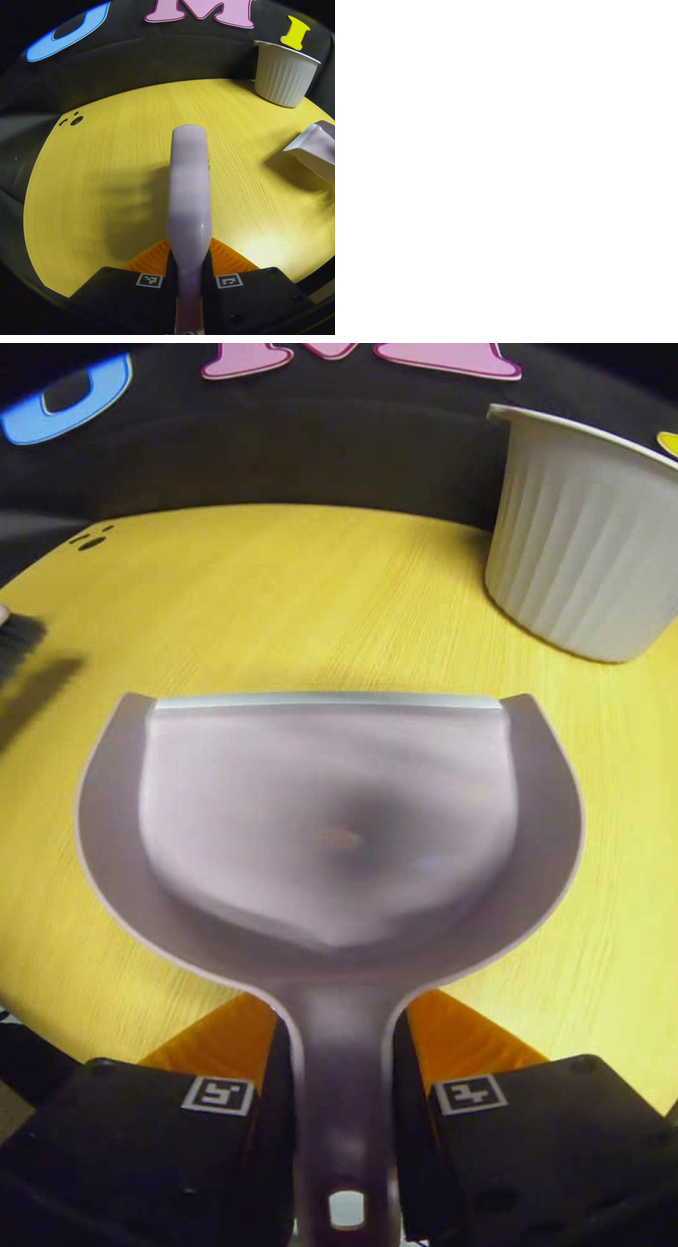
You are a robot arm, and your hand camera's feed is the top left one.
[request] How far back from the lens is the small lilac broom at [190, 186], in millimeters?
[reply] 119 mm
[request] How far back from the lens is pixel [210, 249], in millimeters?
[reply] 108 mm
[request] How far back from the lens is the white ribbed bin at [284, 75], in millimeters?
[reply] 237 mm
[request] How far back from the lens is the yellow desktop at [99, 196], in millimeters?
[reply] 250 mm
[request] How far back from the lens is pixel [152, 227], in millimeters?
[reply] 206 mm
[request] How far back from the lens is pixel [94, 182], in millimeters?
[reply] 269 mm
